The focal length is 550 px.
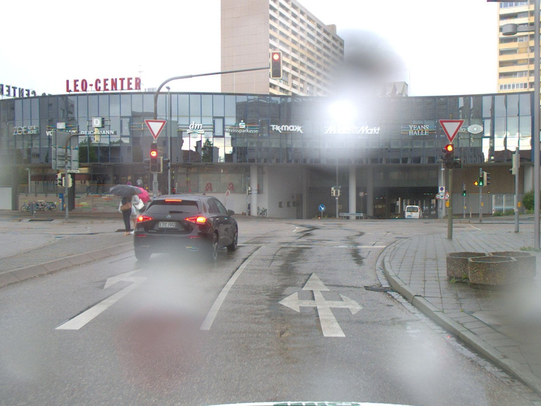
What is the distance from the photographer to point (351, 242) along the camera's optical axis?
1726 cm

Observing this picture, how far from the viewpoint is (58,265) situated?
35.0ft

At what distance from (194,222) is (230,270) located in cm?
138

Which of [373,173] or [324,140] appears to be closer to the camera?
[324,140]

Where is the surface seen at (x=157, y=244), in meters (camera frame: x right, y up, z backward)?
(-2.41, -0.85, -11.73)

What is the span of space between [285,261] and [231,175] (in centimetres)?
5062

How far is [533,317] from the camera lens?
6.66m

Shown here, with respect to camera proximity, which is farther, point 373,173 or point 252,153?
point 373,173

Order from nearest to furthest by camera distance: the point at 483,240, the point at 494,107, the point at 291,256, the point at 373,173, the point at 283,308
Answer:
the point at 283,308 → the point at 291,256 → the point at 483,240 → the point at 494,107 → the point at 373,173

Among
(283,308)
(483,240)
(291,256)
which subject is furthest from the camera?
(483,240)

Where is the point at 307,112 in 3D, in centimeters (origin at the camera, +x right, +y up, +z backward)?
(401, 933, -5878)

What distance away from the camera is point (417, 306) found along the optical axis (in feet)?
25.8

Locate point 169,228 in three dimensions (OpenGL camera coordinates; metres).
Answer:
(-2.16, -0.53, -11.76)

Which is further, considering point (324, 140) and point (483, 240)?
point (324, 140)

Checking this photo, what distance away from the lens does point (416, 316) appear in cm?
728

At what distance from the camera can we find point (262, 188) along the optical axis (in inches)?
2494

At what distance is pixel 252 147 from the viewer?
5780 cm

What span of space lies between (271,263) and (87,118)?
51333 mm

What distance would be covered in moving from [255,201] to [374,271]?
164 feet

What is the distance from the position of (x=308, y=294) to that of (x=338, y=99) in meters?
52.4

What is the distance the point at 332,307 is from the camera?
7.58 metres

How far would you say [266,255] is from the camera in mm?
13726

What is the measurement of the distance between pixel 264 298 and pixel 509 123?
2169 inches
